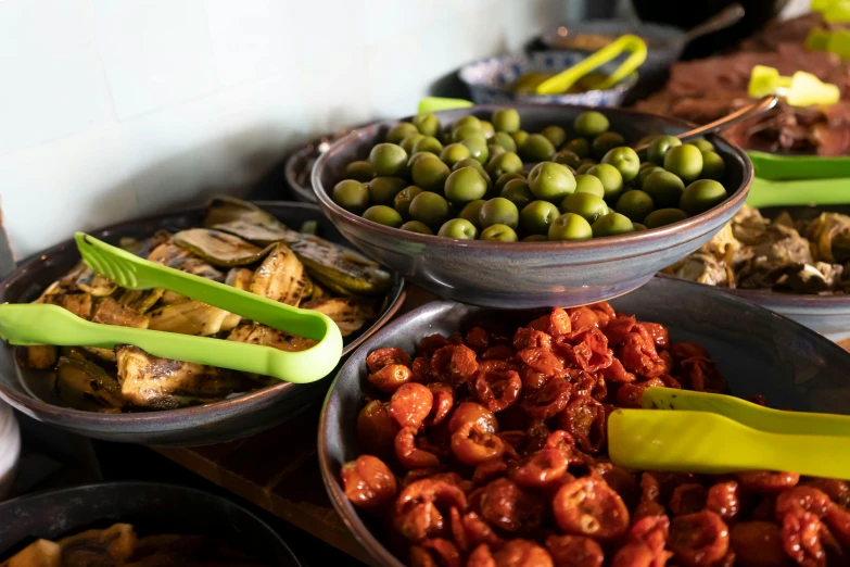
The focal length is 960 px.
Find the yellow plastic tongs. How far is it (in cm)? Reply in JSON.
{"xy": [597, 62], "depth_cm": 93.3}
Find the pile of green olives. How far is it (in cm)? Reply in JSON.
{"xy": [531, 200], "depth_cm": 59.4}
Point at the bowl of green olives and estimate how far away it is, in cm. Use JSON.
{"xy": [528, 199], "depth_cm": 59.2}
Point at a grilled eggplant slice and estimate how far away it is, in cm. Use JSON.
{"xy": [170, 380], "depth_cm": 56.0}
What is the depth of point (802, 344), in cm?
55.6
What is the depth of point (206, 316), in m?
0.59
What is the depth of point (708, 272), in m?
0.67
